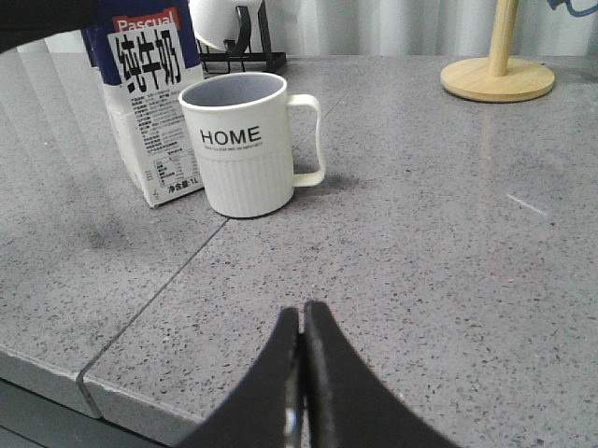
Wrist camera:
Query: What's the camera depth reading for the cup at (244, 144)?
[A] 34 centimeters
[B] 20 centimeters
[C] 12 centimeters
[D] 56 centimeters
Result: A
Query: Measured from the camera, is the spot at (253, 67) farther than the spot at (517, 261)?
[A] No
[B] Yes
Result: B
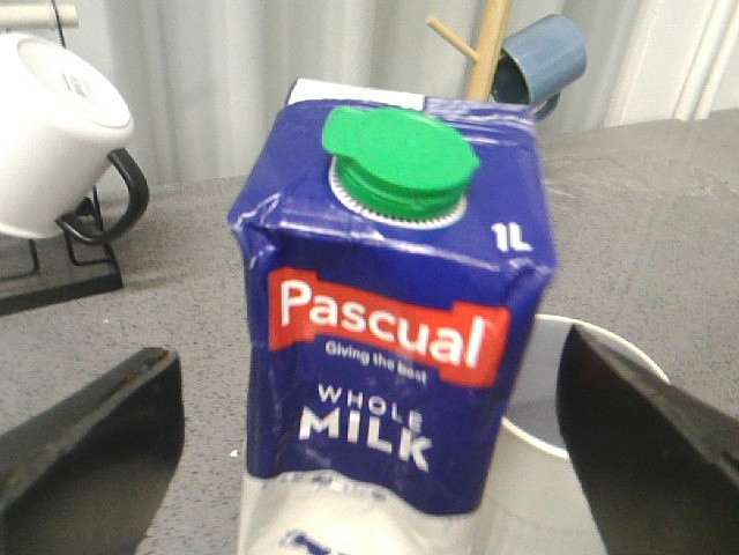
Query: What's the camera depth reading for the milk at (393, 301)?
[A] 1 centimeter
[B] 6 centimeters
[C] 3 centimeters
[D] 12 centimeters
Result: D
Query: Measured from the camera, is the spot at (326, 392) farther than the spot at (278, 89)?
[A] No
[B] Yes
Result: A
